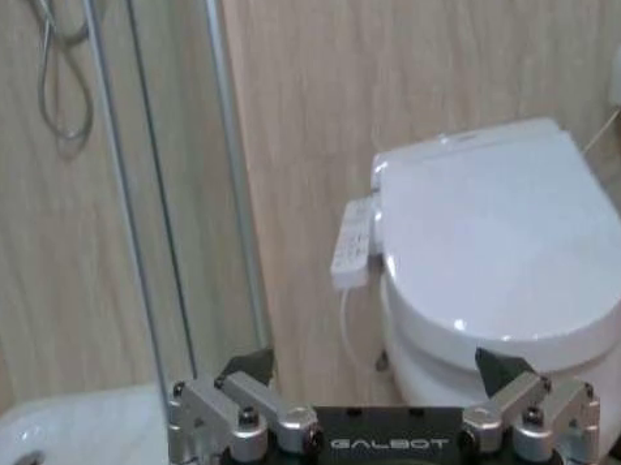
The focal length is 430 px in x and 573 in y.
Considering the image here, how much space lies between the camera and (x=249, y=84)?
122.8cm

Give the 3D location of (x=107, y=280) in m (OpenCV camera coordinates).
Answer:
(-0.622, 0.110, 1.393)

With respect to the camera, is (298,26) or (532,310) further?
(298,26)

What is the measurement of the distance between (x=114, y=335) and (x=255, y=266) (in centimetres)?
49.9

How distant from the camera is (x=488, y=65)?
110.9 cm

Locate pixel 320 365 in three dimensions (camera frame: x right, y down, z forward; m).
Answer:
(0.035, 0.307, 1.333)

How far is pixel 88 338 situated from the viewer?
4.713ft

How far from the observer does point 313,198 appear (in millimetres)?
1247

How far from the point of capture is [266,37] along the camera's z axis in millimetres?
1200

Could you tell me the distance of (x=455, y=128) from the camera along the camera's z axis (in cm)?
114.4

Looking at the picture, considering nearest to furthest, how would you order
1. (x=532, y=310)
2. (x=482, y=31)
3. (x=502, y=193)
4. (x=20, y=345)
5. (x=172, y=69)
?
1. (x=532, y=310)
2. (x=502, y=193)
3. (x=482, y=31)
4. (x=172, y=69)
5. (x=20, y=345)

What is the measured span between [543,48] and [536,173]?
49.5 centimetres

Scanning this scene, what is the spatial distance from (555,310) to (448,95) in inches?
29.02

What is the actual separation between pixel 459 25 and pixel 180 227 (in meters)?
0.91

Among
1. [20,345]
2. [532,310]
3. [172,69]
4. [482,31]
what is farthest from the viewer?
[20,345]

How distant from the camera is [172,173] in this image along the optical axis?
1.24 meters

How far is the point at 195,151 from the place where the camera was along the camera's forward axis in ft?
4.20

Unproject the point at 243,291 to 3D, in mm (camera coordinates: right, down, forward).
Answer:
(-197, 131, 1320)

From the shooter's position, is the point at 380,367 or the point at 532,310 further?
the point at 380,367

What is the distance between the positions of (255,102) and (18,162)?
0.74 meters

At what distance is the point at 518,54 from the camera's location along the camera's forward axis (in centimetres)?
109.0

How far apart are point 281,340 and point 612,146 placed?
1.04 m

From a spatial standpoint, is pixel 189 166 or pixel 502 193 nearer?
pixel 502 193
